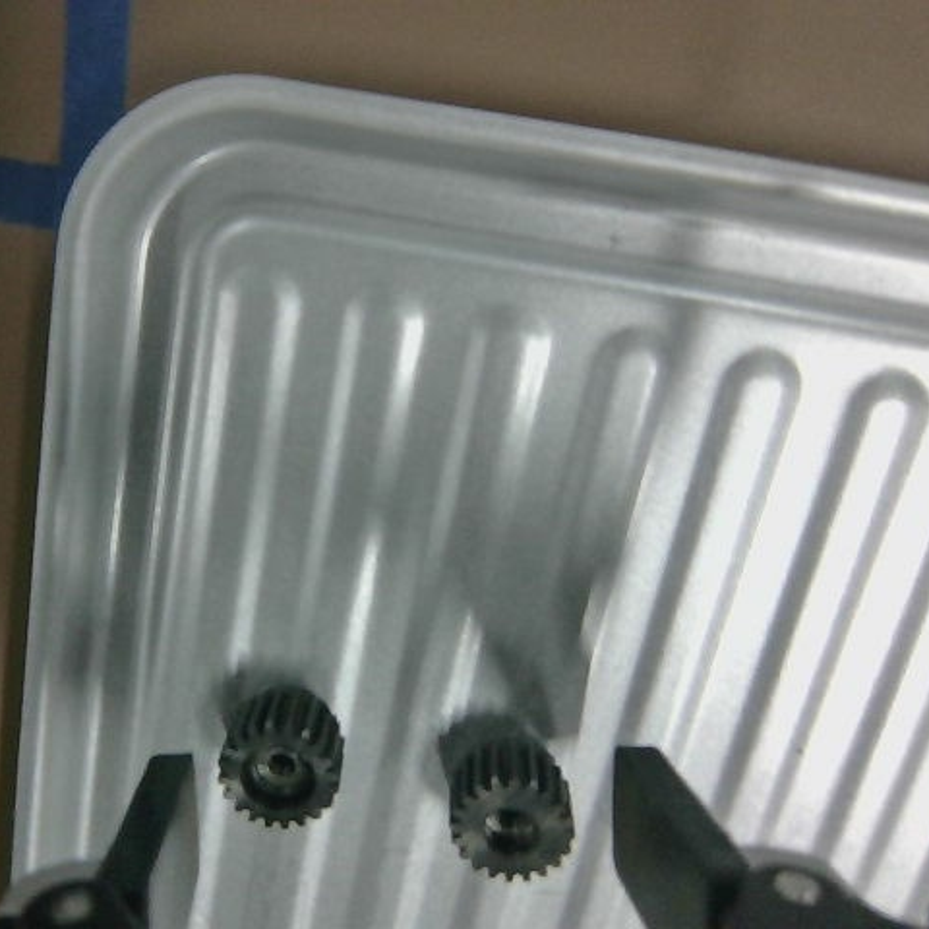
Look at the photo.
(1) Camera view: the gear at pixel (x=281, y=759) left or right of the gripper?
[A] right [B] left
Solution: B
